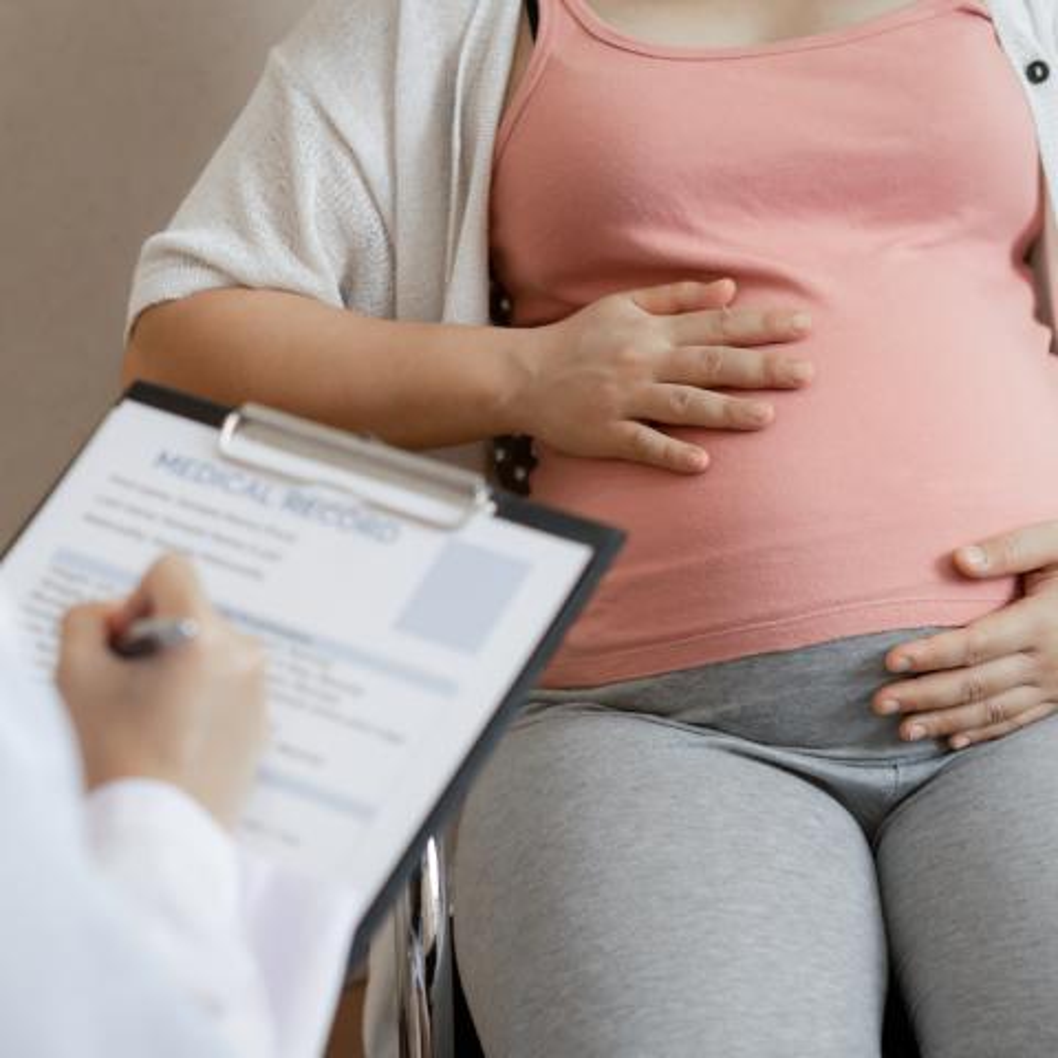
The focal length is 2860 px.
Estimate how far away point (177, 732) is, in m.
1.069
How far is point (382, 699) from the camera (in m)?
1.137
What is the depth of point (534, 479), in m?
1.565
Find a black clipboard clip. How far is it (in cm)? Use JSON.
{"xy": [353, 468], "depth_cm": 119.3}
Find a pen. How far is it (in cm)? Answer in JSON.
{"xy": [155, 635], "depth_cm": 108.4}
